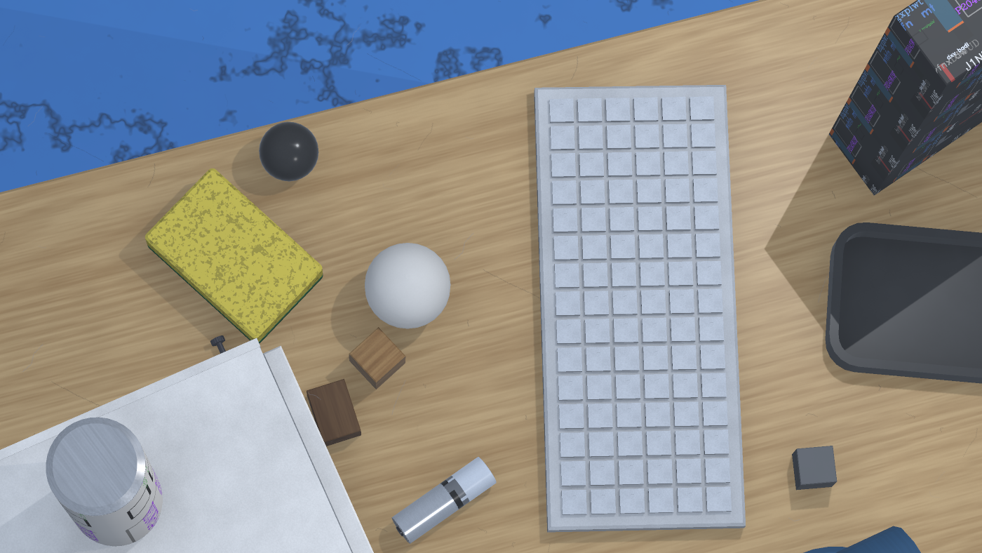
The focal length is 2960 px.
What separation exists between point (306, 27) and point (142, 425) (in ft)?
3.930

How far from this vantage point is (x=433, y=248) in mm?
1989

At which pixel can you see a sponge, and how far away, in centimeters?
(234, 255), 195.8 centimeters

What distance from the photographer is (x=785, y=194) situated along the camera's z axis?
2.006 metres

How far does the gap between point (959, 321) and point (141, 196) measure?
0.556 meters

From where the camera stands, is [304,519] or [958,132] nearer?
[304,519]

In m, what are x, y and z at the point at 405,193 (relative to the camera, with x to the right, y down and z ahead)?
(-0.057, -0.056, 1.997)

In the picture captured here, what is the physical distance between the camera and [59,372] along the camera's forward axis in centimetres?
196.2

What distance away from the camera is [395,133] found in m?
2.006

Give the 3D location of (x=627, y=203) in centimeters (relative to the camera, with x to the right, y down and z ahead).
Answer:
(9.1, -4.9, 198.5)

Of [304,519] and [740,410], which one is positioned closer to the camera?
[304,519]

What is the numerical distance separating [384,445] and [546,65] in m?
0.284

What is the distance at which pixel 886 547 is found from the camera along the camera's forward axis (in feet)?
5.950

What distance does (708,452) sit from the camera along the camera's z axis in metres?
1.948

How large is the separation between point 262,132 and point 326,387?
0.186 m

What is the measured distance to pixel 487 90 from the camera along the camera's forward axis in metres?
2.015

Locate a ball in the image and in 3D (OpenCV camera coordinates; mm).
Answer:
(288, 151), at (-134, -83, 1960)

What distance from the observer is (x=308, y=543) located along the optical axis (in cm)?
170.5
